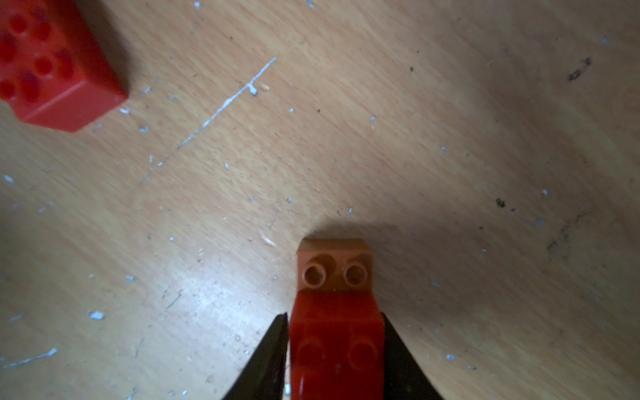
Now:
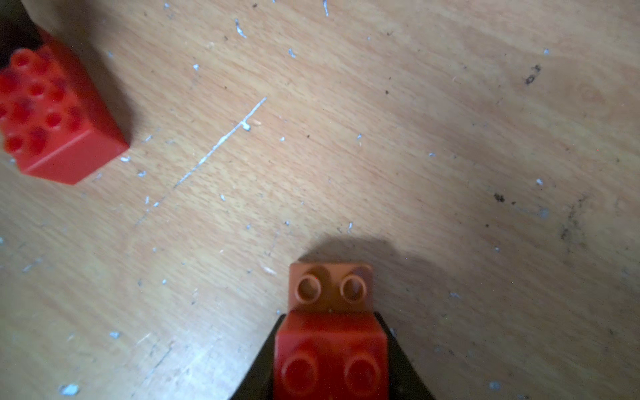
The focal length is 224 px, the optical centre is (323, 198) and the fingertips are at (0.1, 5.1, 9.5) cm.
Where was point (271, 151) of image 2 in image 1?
[278, 122]
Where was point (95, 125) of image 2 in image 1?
[89, 74]
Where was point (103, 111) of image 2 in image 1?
[95, 52]
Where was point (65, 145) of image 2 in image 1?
[60, 96]
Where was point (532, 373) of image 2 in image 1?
[484, 352]
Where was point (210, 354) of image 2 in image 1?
[214, 303]
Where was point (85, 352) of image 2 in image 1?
[105, 288]
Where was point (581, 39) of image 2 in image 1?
out of view
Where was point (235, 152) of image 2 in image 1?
[240, 118]
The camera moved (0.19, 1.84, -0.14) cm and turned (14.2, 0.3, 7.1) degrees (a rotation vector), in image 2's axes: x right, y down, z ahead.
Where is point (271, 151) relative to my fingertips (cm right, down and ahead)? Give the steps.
Same point in image 1: (278, 122)
Lens distortion: small
Corrected for the turn = (278, 122) rotated by (-14.2, -0.3, -7.1) degrees = (274, 186)
Disparity in y = 186 - 151 = 35 px
Pixels from centre = 186 - 198 = -12 px
Depth = (focal length × move down - pixels from centre × move ahead) / disparity = (224 × 1.84 - (-12) × (-0.14)) / 35 = (412.16 - 1.68) / 35 = 410.48 / 35 = 11.7 cm
Right of the camera ≈ -2.7 cm
Down from the camera ≈ -2.3 cm
Offset = (right, down, depth) - fingertips = (-2.7, -2.3, 11.7) - (0.1, 5.1, 9.5) = (-2.8, -7.4, 2.2) cm
Would the fingertips close on that exact spot? no
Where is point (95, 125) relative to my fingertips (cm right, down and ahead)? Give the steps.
Same point in image 1: (89, 74)
Lens distortion: small
Corrected for the turn = (89, 74) rotated by (-14.2, -0.3, -7.1) degrees = (97, 165)
Disparity in y = 165 - 125 = 40 px
Pixels from centre = 165 - 198 = -33 px
Depth = (focal length × move down - pixels from centre × move ahead) / disparity = (224 × 1.84 - (-33) × (-0.14)) / 40 = (412.16 - 4.62) / 40 = 407.54 / 40 = 10.2 cm
Right of the camera ≈ -10.4 cm
Down from the camera ≈ -3.1 cm
Offset = (right, down, depth) - fingertips = (-10.4, -3.1, 10.2) - (0.1, 5.1, 9.5) = (-10.5, -8.2, 0.7) cm
Would the fingertips close on that exact spot? no
